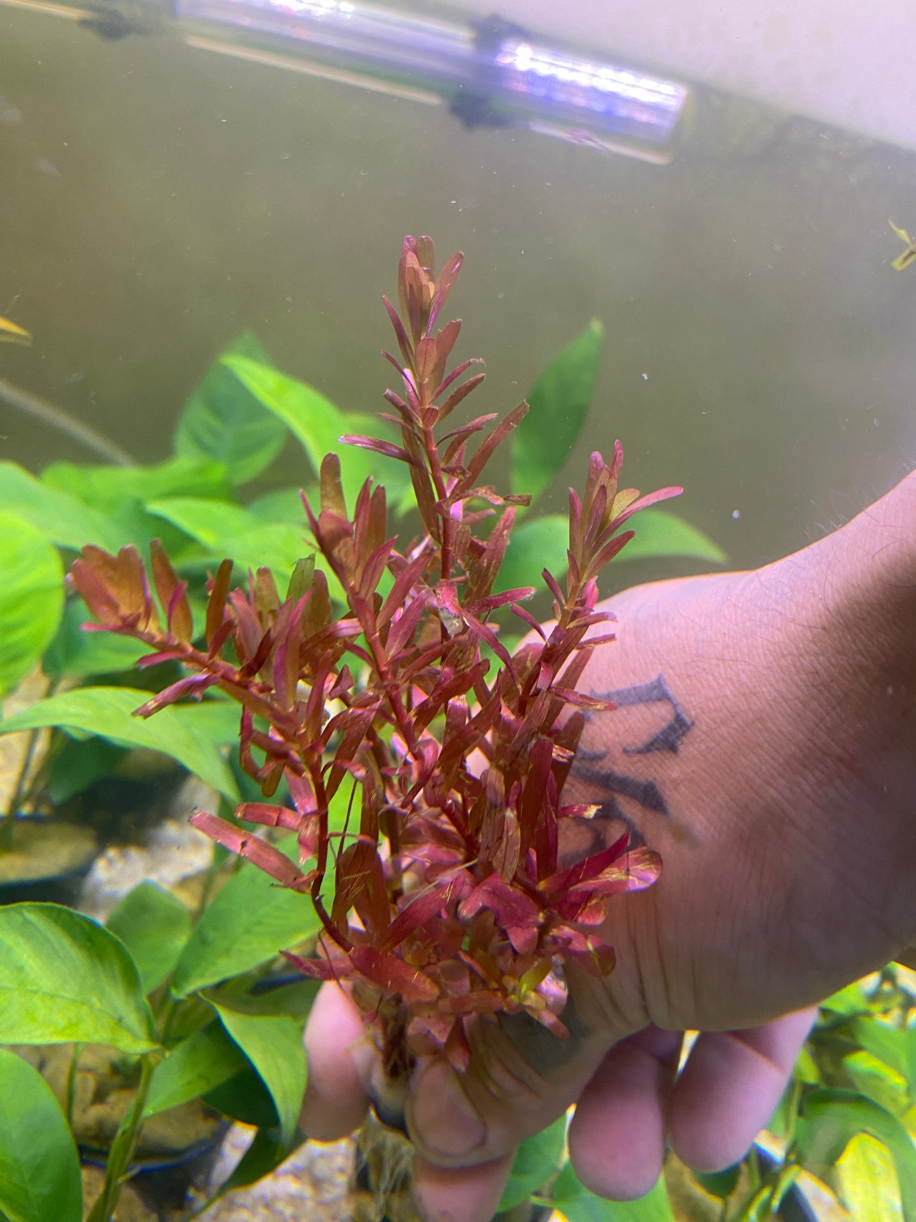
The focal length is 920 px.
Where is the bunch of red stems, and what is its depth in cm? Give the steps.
Position in the image: (412, 714)
Opposite edges: (406, 243), (461, 1062)
Span in pixels = √((461 − 406)² + (1062 − 243)²) = 821 px
Real span ≈ 14.3 cm
Depth = focal length × real span ÷ span in pixels = 920 × 14.3 ÷ 821 = 16.0 cm
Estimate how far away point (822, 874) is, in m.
0.17
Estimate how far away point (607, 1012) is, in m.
0.19
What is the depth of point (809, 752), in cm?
16.5
